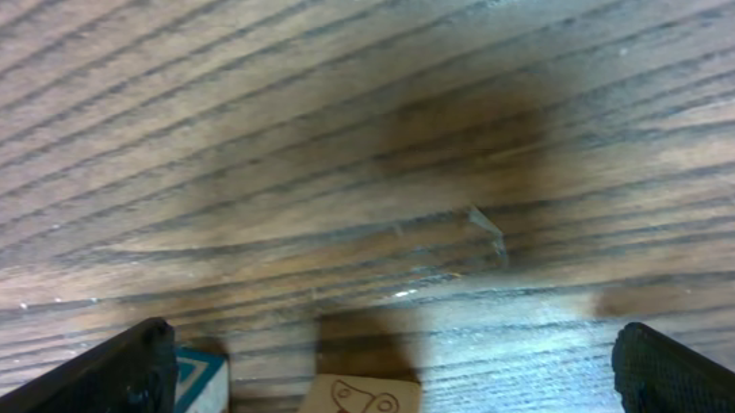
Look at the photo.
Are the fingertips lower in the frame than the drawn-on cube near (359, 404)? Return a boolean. False.
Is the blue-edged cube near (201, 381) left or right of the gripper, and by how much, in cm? 5.2 cm to the left.
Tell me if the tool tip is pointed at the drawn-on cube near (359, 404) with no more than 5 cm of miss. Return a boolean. True
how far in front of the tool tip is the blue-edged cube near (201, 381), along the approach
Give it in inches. About 0.3 in.
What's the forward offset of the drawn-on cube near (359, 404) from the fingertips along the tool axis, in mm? About 5 mm.
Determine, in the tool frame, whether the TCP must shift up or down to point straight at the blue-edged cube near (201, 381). Down.
